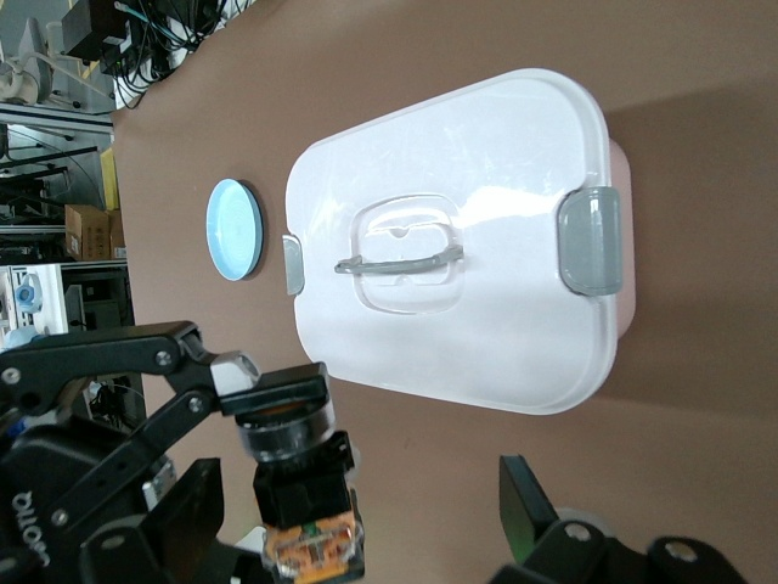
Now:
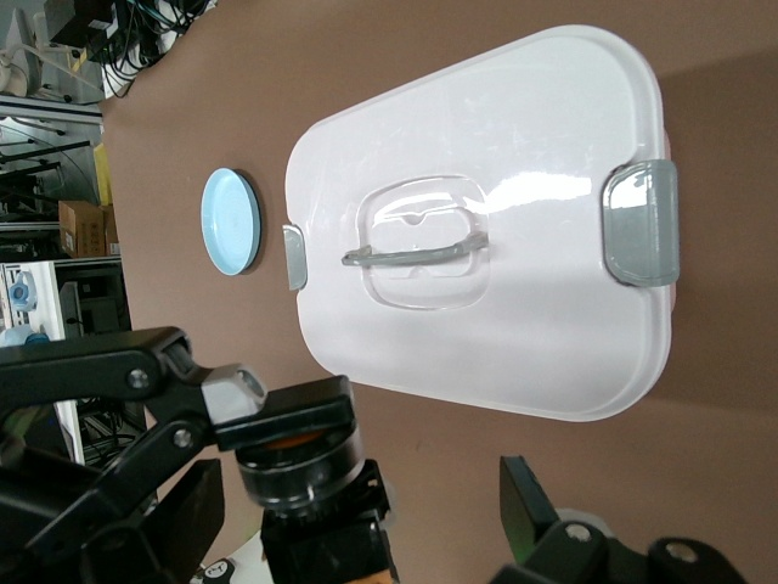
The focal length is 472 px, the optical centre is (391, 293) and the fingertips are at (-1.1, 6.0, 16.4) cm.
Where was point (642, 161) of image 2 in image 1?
[590, 187]
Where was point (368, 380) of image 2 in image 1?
[358, 378]
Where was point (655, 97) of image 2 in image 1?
[602, 133]
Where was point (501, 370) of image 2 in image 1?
[472, 368]
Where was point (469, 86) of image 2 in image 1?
[448, 117]
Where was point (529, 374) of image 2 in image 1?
[495, 372]
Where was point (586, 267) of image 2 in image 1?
[545, 277]
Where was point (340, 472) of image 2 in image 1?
[315, 433]
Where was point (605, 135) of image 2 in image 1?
[560, 164]
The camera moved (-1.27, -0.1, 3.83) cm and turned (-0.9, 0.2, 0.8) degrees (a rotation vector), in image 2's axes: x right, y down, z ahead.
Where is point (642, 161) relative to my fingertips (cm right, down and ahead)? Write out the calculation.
Match in image 1: (590, 187)
Lens distortion: small
Without the rotation = (590, 187) rotated by (0.9, -0.2, -0.8) degrees = (587, 177)
Parallax in x = 587 - 642 = -55 px
Pixels from centre = 587 - 391 = 196 px
Depth = (focal length * move right - pixels from centre * move ahead) / parallax = (472 * (-1.27) - 196 * 3.83) / (-55) = (-599.44 - 750.68) / (-55) = -1350.12 / (-55) = 24.5 cm
Right of the camera ≈ 13.1 cm
Down from the camera ≈ -7.0 cm
Offset = (right, down, depth) - fingertips = (13.1, -7.0, 24.5) - (-1.1, 6.0, 16.4) = (14.2, -13.0, 8.1) cm
Is that point where the fingertips would close? no
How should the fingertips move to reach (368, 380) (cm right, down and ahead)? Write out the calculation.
Match in image 1: (358, 378)
Lens distortion: small, but there's too little parallax to triangulate reliably
Estimated depth ≈ 41.3 cm
Right of the camera = (x - centre x) * depth / focal length = (368 - 391) * 41.3 / 472 = -2.0 cm
Down from the camera = (y - centre y) * depth / focal length = (380 - 293) * 41.3 / 472 = 7.6 cm
Offset = (right, down, depth) - fingertips = (-2.0, 7.6, 41.3) - (-1.1, 6.0, 16.4) = (-0.9, 1.6, 24.9) cm
Is that point where the fingertips would close? no
